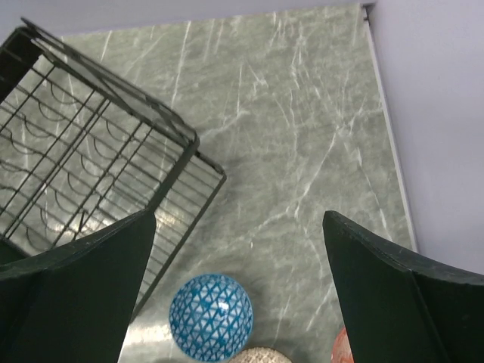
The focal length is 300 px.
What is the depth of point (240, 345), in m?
0.407
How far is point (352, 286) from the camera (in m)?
0.108
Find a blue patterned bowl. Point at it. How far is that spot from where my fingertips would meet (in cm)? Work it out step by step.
Where the fingertips would meet: pixel (237, 216), depth ≈ 14.9 cm
Blue patterned bowl: pixel (210, 316), depth ≈ 44.7 cm
Ahead = object depth − fingertip depth = 44.7 − 14.9 = 29.8 cm
Right of the fingertips ≈ -5.1 cm
Down from the fingertips ≈ 18.7 cm
Total distance = √(ahead² + right² + down²) = √(29.8² + (-5.1)² + 18.7²) = 35.5 cm
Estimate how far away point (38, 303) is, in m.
0.069
